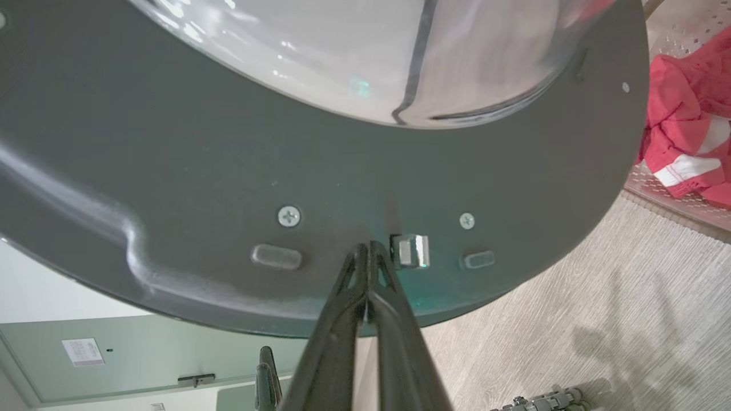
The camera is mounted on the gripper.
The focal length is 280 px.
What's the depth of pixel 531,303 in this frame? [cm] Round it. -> Approx. 58 cm
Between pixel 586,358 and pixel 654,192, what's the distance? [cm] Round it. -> Approx. 33 cm
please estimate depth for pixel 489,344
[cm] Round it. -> Approx. 69 cm
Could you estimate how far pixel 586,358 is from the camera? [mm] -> Approx. 473 mm
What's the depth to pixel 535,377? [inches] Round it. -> Approx. 22 in
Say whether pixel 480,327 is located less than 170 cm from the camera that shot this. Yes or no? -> Yes
